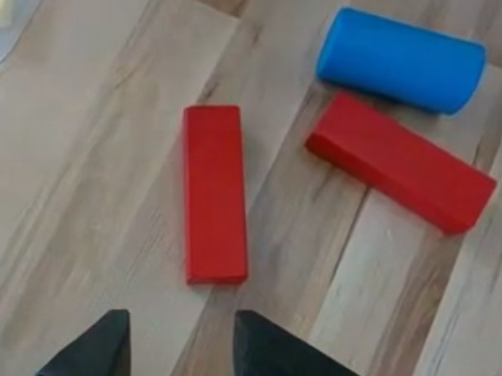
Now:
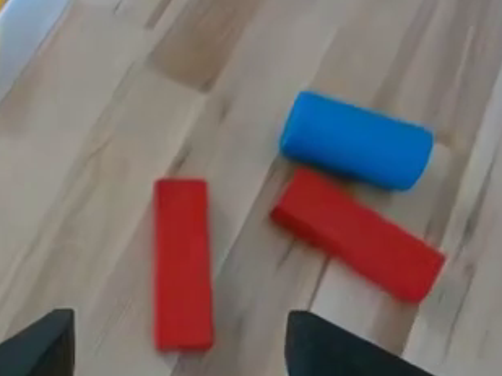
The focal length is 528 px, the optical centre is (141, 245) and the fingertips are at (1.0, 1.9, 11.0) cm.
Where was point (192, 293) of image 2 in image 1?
[225, 224]
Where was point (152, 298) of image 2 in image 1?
[183, 232]
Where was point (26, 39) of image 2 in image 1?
out of view
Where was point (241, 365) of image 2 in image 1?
[278, 295]
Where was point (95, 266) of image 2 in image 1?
[123, 198]
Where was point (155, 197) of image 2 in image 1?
[185, 126]
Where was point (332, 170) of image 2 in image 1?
[374, 93]
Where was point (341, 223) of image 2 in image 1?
[383, 151]
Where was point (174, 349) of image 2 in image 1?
[207, 283]
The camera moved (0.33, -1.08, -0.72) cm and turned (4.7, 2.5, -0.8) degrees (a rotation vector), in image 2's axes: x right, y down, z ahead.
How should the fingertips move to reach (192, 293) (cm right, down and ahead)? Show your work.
Same point in image 1: (225, 224)
Lens distortion: small
Corrected for the turn = (225, 224) rotated by (-4.7, -2.5, 0.8) degrees = (202, 268)
Disparity in y = 268 − 293 = -25 px
Pixels from centre = 268 − 245 = 23 px
Depth = (focal length × move down − pixels from centre × move ahead) / disparity = (528 × (-1.08) − 23 × (-0.72)) / (-25) = (-570.24 − (-16.56)) / (-25) = -553.68 / (-25) = 22.1 cm
Right of the camera = (x − centre x) × depth / focal length = (192 − 141) × 22.1 / 528 = 2.1 cm
Down from the camera = (y − centre y) × depth / focal length = (293 − 245) × 22.1 / 528 = 2.0 cm
From the fingertips = (right, down, depth) − fingertips = (2.1, 2.0, 22.1) − (1.0, 1.9, 11.0) = (1.1, 0.1, 11.1) cm
Is that point where the fingertips would close? no
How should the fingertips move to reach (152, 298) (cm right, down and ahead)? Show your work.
Same point in image 1: (183, 232)
Lens distortion: small
Corrected for the turn = (183, 232) rotated by (-4.7, -2.5, 0.8) degrees = (160, 276)
Disparity in y = 276 − 298 = -22 px
Pixels from centre = 276 − 245 = 31 px
Depth = (focal length × move down − pixels from centre × move ahead) / disparity = (528 × (-1.08) − 31 × (-0.72)) / (-22) = (-570.24 − (-22.32)) / (-22) = -547.92 / (-22) = 24.9 cm
Right of the camera = (x − centre x) × depth / focal length = (152 − 141) × 24.9 / 528 = 0.5 cm
Down from the camera = (y − centre y) × depth / focal length = (298 − 245) × 24.9 / 528 = 2.5 cm
From the fingertips = (right, down, depth) − fingertips = (0.5, 2.5, 24.9) − (1.0, 1.9, 11.0) = (-0.5, 0.6, 13.9) cm
Is that point where the fingertips would close? no
